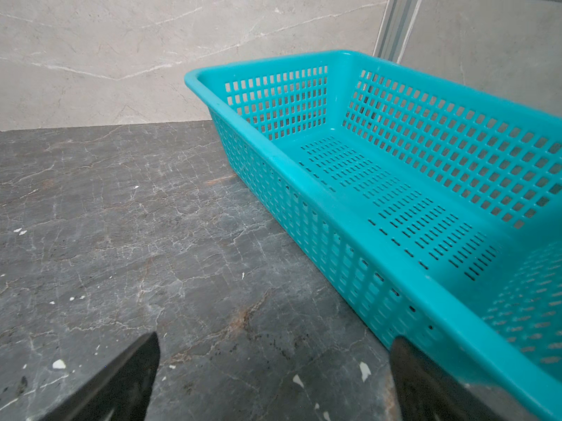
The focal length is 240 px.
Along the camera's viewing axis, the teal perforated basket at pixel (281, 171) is 5.5 inches out.
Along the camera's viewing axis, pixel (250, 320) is 7.2 inches out.
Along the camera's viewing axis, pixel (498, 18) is 11.1 inches out.
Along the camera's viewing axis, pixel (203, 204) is 10.4 inches out.
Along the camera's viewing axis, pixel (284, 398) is 6.0 inches out.
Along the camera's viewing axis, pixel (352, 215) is 4.6 inches out.
